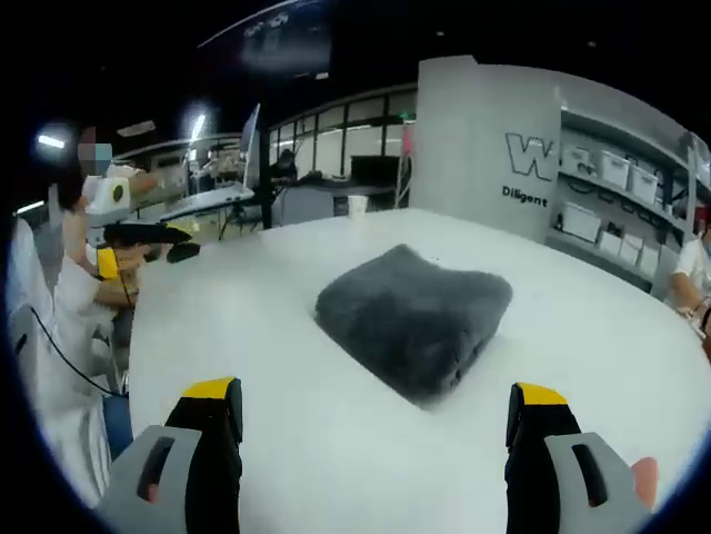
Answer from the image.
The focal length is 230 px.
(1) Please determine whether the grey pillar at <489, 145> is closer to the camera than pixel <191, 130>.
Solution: yes
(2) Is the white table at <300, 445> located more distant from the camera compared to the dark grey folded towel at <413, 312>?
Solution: no
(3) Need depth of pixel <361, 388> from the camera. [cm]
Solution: Approximately 20.3 centimeters.
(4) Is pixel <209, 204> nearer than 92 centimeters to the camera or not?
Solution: yes
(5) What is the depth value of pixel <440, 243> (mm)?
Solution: It's 643 millimeters away.
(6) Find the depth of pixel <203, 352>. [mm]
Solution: The depth is 215 millimeters.
